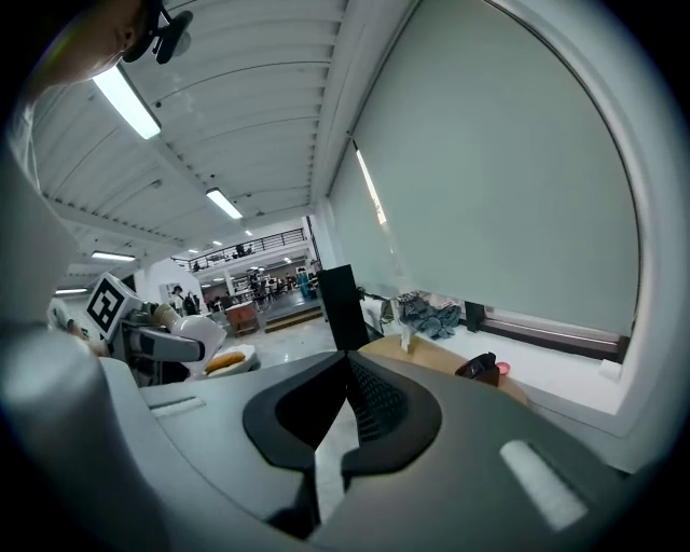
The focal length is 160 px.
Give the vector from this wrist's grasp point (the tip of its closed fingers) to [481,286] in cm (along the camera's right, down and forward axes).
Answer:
(79.1, 3.4, 68.2)

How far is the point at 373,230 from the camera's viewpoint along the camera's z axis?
6.425 feet

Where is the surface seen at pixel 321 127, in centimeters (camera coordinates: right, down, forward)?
(-32.7, -189.1, 172.2)

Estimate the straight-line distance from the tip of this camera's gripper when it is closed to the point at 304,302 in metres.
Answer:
5.002

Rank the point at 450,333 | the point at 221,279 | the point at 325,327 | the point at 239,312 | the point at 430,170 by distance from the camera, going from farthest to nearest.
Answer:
the point at 221,279, the point at 239,312, the point at 325,327, the point at 450,333, the point at 430,170

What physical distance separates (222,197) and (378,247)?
8.343 feet

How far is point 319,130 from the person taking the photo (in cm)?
181.3

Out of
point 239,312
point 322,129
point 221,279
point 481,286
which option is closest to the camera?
point 481,286

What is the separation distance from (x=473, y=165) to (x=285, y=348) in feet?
10.443

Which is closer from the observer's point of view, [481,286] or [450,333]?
[481,286]

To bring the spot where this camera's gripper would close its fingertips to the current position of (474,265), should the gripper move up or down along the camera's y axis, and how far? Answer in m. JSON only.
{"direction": "up", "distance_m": 0.085}

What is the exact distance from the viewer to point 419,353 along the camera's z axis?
2.829 ft

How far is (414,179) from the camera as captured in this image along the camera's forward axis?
106.9 centimetres

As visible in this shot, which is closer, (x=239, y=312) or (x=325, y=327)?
(x=325, y=327)

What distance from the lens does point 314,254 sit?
235.35 inches

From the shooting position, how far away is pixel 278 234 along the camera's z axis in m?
5.975

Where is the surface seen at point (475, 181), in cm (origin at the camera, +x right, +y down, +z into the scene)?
(66.5, -46.1, 64.4)

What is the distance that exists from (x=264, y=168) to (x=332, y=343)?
304.7 centimetres

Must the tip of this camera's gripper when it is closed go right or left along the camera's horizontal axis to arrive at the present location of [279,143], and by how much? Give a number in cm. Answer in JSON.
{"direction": "left", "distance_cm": 94.3}

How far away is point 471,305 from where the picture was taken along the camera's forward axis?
0.929 m

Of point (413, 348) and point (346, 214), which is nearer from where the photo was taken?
point (413, 348)

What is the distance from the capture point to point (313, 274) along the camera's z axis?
5.823 metres

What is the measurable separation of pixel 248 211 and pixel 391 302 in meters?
3.917

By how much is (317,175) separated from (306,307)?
10.697ft

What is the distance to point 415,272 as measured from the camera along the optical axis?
139.4 centimetres

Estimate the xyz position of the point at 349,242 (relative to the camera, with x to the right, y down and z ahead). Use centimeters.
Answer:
(5.8, -53.9, 295.8)

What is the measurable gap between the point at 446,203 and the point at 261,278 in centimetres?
647.4
